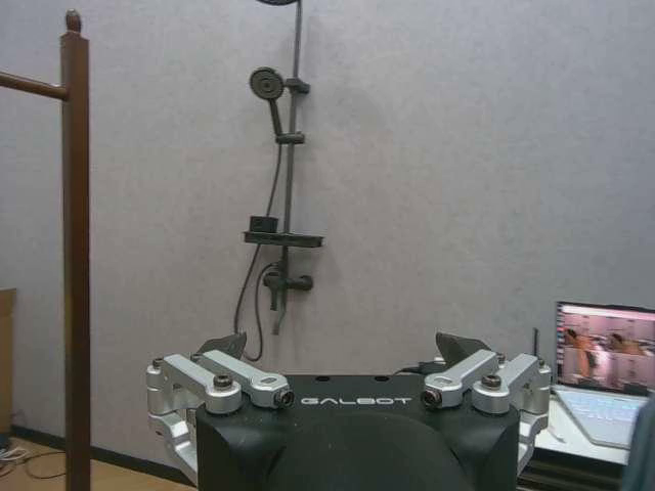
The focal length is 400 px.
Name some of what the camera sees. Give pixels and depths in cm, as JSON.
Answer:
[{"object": "shower fitting", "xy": [277, 174], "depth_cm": 153.8}]

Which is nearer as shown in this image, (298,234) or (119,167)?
(298,234)

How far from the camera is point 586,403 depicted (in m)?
1.007

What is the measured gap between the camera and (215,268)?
1.661 meters

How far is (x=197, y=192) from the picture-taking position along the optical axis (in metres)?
1.665

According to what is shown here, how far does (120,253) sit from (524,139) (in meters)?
1.699

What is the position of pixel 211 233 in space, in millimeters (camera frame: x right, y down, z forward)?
(-463, -59, 1657)

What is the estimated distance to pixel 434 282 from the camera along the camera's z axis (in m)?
1.411

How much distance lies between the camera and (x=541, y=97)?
128.3 cm

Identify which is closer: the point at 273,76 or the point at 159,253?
the point at 273,76

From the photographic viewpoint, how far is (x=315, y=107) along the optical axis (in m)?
1.494

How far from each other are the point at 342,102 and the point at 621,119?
89.4 cm

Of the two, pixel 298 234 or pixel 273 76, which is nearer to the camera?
pixel 273 76

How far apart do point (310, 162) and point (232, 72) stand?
0.494 metres

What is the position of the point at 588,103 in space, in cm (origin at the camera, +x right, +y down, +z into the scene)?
(83.4, -45.4, 124.7)

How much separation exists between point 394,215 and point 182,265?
917mm

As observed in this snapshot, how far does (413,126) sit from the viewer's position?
4.589 feet

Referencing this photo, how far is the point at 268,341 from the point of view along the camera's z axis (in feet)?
5.260
